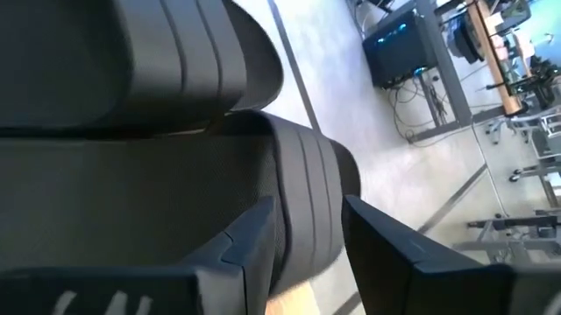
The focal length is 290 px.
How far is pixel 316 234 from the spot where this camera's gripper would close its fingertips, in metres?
0.075

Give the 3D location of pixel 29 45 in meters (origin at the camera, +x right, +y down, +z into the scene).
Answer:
(-0.117, -0.052, 0.128)

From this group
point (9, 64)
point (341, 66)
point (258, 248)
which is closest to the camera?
point (258, 248)

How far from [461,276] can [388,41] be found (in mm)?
3111

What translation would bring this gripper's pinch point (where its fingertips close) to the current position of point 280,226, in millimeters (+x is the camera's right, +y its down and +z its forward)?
(-13, 18, 43)

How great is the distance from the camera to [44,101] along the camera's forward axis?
12.7cm

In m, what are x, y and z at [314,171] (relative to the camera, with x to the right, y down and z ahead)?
(0.020, 0.008, 0.190)

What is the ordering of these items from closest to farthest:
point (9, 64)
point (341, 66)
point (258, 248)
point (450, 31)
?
point (258, 248), point (9, 64), point (341, 66), point (450, 31)

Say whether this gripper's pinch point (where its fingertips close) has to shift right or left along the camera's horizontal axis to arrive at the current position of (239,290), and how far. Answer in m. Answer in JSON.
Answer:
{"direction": "left", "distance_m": 0.019}

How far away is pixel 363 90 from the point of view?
8.374ft

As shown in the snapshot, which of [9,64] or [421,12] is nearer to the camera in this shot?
[9,64]

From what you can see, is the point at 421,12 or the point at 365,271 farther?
the point at 421,12

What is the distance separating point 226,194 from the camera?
0.173m

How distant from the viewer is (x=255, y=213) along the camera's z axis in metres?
0.086

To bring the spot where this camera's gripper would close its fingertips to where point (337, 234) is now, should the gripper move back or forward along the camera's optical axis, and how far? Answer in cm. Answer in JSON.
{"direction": "forward", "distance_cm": 9.5}

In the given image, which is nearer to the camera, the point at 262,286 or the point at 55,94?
the point at 262,286

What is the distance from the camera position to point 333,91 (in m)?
2.261

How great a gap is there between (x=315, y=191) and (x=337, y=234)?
4.3 centimetres

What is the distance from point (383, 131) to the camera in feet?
8.558

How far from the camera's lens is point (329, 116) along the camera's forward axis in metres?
2.143

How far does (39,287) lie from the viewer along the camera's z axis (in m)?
0.035

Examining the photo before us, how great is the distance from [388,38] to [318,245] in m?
3.018

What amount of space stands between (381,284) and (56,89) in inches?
6.16

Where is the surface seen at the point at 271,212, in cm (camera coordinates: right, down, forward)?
(-0.4, 1.7, 8.9)

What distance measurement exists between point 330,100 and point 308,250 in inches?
83.83

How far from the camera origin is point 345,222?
3.92 inches

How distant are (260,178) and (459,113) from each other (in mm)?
2886
